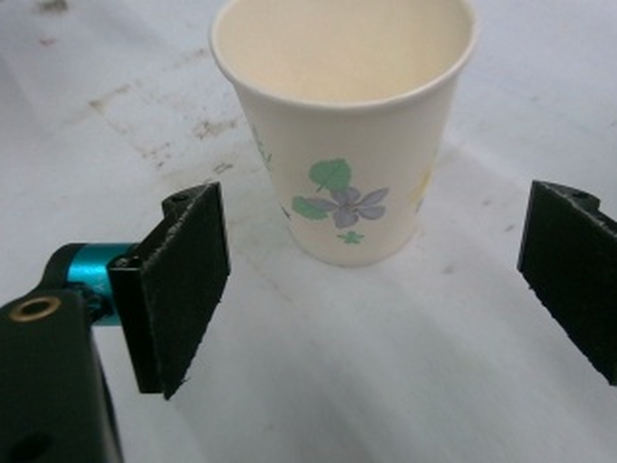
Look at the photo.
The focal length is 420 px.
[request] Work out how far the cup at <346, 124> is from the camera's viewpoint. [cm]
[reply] ~9.9 cm
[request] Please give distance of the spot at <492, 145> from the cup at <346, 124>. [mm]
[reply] ~119 mm
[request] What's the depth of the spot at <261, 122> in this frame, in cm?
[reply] ~11.1 cm
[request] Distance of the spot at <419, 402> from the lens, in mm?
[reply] ~125 mm
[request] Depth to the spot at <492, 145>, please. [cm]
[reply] ~18.8 cm
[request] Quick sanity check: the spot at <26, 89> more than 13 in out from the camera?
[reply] no
